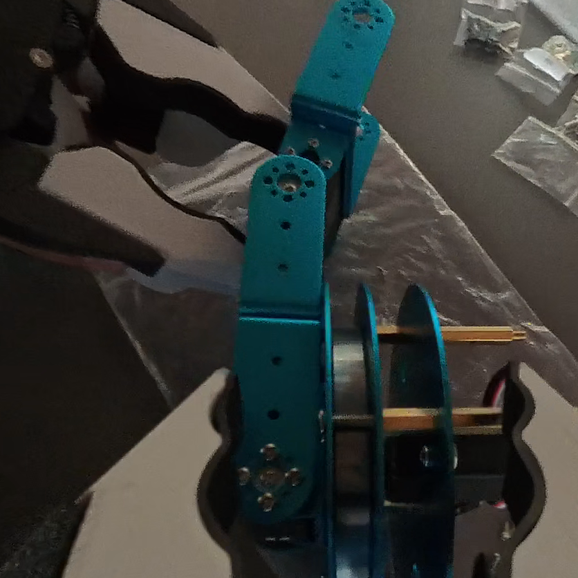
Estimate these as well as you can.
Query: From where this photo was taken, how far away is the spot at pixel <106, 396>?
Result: 259 millimeters
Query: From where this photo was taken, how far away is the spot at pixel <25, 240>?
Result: 194 millimeters
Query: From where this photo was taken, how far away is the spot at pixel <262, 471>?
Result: 147 millimeters
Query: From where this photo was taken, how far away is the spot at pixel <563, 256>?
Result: 290 millimeters
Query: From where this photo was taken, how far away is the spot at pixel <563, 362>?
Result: 254 millimeters
